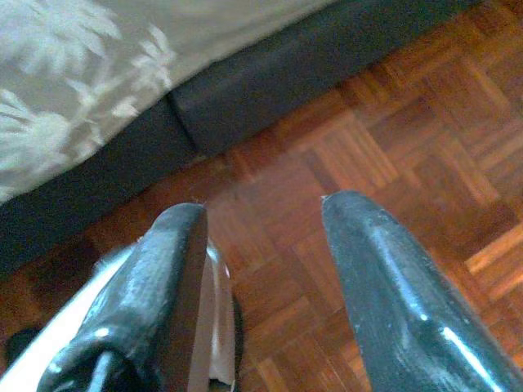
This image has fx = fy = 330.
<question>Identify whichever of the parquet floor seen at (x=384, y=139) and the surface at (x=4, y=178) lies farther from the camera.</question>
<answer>The parquet floor seen at (x=384, y=139).</answer>
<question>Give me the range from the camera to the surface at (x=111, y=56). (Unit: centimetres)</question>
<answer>27.8 centimetres.</answer>
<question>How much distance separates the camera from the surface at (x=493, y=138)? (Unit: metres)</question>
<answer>0.655 metres.</answer>
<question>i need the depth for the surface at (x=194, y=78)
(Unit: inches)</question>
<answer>14.7 inches.</answer>
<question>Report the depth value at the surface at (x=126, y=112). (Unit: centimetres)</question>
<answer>34.9 centimetres.</answer>
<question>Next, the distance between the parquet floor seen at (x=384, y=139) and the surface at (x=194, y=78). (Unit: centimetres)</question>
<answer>42.7 centimetres.</answer>
